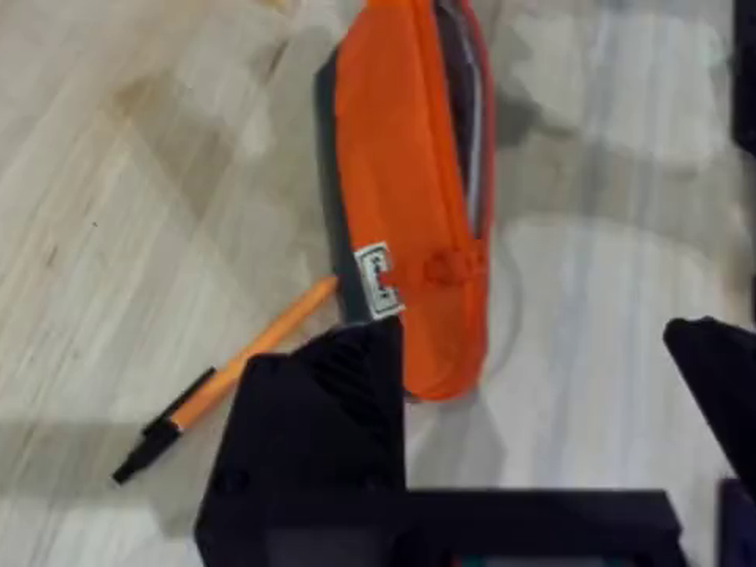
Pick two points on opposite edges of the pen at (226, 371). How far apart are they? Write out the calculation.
Physical size ≈ 14.2 cm
Edge pixels: (113, 478), (329, 276)
Size in the image = √((329 - 113)² + (478 - 276)²) = 296 px
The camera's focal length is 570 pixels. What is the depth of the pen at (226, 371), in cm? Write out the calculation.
Distance = focal length · physical size / size in the image = 570 · 14.2 / 296 = 27.3 cm
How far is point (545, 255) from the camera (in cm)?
39.4
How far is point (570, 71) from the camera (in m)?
0.46
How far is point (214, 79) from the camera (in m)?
0.34
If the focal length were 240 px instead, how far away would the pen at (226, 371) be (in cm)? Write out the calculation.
Distance = focal length · physical size / size in the image = 240 · 14.2 / 296 = 11.5 cm
